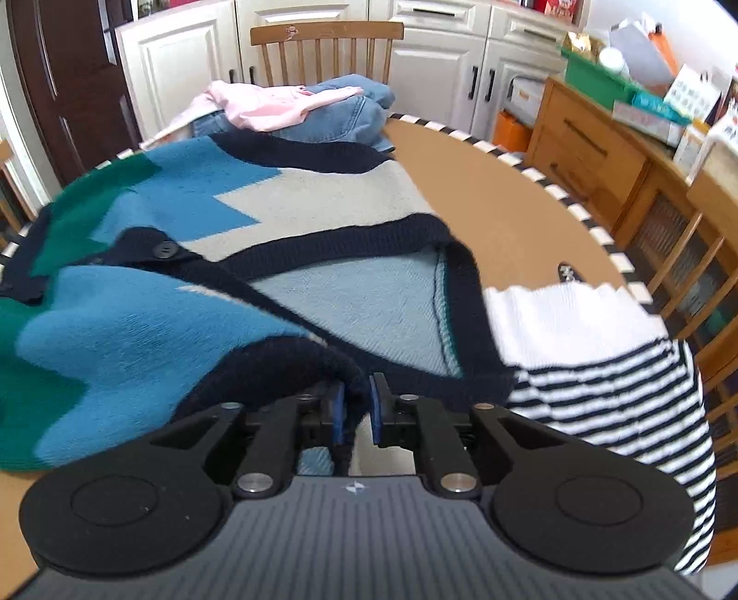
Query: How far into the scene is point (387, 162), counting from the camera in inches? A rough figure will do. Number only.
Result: 14
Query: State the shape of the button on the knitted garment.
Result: The button is round.
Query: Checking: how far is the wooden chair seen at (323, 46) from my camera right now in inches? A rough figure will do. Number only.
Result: 34
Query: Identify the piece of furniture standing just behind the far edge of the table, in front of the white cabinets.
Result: It is a wooden chair with a slatted back.
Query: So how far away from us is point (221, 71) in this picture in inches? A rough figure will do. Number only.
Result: 36
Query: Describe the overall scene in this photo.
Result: A gripper is held over a table with a checkered edge, where a blue, green and cream knitted garment with dark trim is spread out beside a black-and-white striped fabric. More clothes are piled at the far side of the table. Wooden chairs, white cabinets and a cluttered wooden sideboard are in the background.
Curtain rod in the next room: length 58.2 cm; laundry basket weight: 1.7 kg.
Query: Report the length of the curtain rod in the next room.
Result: The curtain rod in the next room is 58.2 cm long.
